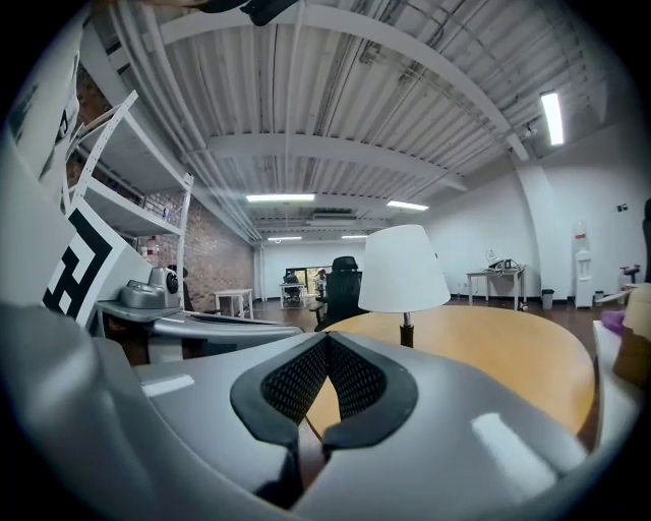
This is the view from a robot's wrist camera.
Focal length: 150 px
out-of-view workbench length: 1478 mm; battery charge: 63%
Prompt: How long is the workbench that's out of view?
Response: 1478 mm

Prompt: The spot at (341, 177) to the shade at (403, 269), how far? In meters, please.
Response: 3.30 metres

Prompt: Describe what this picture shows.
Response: A wide-angle view past a grey gripper shows a large workshop-like room with a round wooden table, a white lamp, a black office chair, metal shelving and a brick wall.

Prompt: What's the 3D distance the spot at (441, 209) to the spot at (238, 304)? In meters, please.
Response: 6.27 metres

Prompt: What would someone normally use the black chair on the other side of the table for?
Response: It is used for sitting on, usually while working at a desk.

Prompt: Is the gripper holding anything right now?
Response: No, it looks empty.

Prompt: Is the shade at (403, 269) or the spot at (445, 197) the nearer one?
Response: the shade at (403, 269)

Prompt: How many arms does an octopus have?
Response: Eight arms.

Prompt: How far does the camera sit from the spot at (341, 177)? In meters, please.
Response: 3.09 metres

